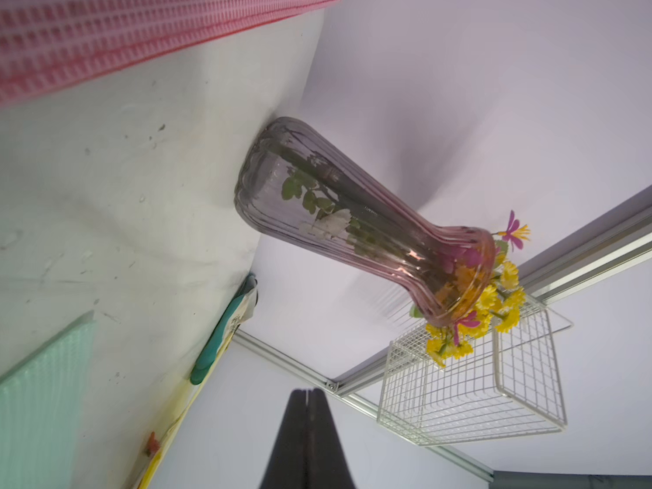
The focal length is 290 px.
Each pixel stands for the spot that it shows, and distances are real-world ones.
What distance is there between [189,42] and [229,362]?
3.047 feet

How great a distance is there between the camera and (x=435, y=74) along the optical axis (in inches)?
11.75

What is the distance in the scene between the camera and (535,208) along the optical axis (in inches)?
14.21

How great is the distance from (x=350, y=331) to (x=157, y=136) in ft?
2.120

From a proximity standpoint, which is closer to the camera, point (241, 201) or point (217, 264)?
point (241, 201)

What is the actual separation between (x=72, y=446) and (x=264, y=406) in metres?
0.770

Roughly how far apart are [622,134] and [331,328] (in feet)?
1.936

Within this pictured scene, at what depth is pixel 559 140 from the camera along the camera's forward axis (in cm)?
30.6

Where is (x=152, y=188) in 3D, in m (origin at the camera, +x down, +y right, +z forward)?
(-0.023, -0.076, 0.124)

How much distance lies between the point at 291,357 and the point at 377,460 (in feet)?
1.258

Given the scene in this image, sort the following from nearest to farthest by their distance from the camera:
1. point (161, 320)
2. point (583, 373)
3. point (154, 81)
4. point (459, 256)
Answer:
1. point (154, 81)
2. point (161, 320)
3. point (459, 256)
4. point (583, 373)

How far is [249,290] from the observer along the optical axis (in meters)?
0.581

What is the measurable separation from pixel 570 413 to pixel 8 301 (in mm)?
847

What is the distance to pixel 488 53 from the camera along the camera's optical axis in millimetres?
277

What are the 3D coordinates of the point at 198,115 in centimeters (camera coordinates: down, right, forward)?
(-5.6, -5.9, 13.2)

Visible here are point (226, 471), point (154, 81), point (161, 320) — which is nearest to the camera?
point (154, 81)

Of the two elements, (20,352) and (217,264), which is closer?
(20,352)

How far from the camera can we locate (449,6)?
26.2 centimetres

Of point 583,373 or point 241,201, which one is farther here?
point 583,373

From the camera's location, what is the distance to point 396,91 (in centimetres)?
31.6

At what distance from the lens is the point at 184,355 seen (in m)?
0.368

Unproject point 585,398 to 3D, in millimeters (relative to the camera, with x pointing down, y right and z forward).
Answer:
(265, 477, 568)

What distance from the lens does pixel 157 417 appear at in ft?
1.249
